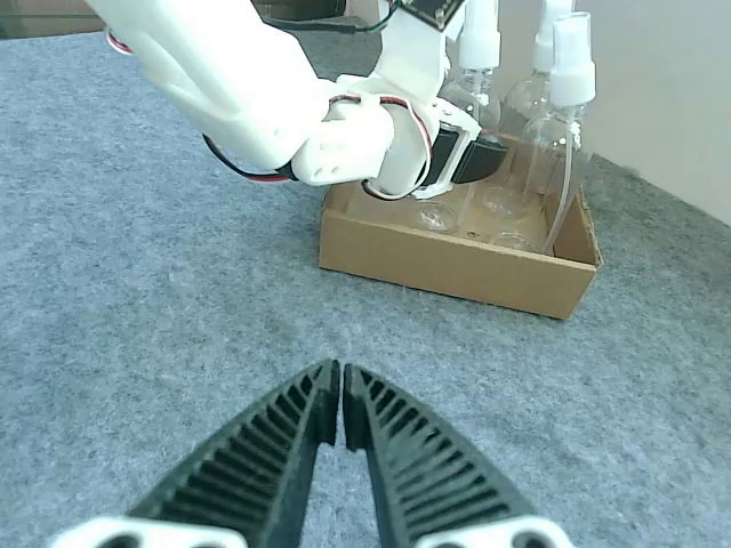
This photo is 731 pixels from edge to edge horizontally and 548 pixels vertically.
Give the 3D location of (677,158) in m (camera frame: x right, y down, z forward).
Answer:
(0.251, -0.098, 0.434)

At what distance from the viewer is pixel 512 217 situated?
37.7 cm

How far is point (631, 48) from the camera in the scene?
43.8 cm

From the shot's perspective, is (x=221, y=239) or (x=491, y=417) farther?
(x=221, y=239)

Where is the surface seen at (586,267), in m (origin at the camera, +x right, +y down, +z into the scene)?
(0.111, -0.004, 0.275)

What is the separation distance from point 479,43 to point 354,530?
0.243 metres

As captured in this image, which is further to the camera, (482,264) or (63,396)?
(482,264)

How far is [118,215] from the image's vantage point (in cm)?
31.5

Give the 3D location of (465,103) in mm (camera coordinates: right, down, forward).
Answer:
(51, -102, 306)

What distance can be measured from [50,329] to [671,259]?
38.4 centimetres

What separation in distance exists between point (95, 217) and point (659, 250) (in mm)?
379

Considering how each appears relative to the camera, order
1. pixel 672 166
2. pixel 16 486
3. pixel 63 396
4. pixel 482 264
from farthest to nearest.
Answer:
pixel 672 166, pixel 482 264, pixel 63 396, pixel 16 486

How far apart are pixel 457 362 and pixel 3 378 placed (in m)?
0.207

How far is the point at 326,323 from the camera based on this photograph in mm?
274

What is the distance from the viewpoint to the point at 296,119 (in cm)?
17.9

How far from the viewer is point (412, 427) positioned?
0.332 ft

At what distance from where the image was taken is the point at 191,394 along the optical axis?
0.230 m

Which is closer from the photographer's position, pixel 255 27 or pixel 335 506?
pixel 255 27

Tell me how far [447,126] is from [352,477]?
167 millimetres

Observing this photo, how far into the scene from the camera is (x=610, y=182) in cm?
44.7

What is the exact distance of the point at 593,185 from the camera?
43.8cm

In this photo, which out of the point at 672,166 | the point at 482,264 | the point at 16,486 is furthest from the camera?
the point at 672,166

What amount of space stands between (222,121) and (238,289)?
0.129 metres
